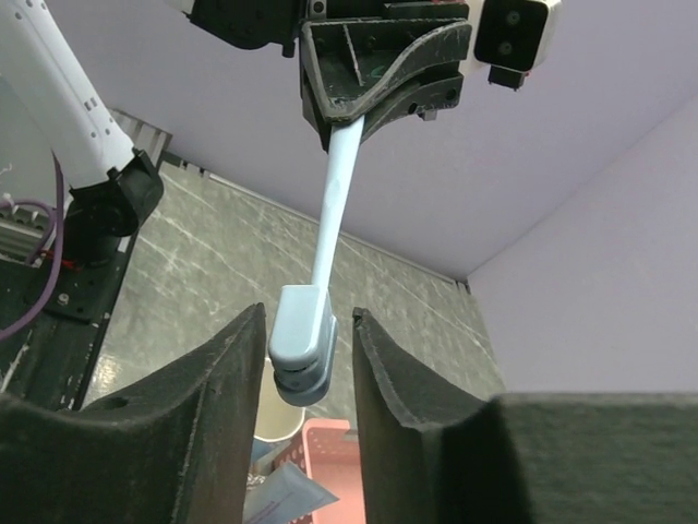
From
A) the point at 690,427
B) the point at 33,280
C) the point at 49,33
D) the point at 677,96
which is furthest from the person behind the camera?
the point at 677,96

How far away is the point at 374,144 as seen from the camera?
2.737 feet

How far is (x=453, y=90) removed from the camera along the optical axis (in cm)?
30.4

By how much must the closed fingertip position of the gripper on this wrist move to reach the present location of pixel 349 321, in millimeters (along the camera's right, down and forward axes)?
(13, 78, 622)

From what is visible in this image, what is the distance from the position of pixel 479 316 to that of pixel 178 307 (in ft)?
2.16

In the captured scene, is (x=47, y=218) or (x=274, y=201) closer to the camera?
(x=47, y=218)

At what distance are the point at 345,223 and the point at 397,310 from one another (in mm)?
218

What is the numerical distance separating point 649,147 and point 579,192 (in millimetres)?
137

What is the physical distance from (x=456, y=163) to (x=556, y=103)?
0.616 ft

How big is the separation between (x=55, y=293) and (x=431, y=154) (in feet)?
2.08

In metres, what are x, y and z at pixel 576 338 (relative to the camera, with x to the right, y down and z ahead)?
(0.394, 0.133, 0.840)

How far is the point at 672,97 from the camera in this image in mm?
817

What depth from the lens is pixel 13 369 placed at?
0.44m

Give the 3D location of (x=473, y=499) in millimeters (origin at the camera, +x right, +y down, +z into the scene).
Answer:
(11, 21, 42)

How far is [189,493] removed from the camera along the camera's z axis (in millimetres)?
71

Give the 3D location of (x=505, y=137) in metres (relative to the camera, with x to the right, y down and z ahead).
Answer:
(0.274, -0.220, 0.845)

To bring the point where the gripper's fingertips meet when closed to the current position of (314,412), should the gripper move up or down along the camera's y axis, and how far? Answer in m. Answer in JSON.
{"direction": "down", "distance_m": 0.179}

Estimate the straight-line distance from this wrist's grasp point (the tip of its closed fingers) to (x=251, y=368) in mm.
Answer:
30

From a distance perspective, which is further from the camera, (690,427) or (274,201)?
(274,201)

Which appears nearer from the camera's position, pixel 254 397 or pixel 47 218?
pixel 254 397

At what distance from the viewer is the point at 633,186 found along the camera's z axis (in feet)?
2.81

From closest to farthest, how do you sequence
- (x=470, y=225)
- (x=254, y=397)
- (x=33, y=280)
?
(x=254, y=397) → (x=33, y=280) → (x=470, y=225)

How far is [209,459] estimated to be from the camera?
0.08 m

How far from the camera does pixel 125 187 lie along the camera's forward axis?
1.528 ft

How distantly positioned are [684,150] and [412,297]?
0.51 metres

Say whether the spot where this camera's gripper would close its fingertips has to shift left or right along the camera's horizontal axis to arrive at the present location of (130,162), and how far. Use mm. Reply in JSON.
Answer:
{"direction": "left", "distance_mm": 216}

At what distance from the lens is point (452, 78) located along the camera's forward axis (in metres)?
0.30
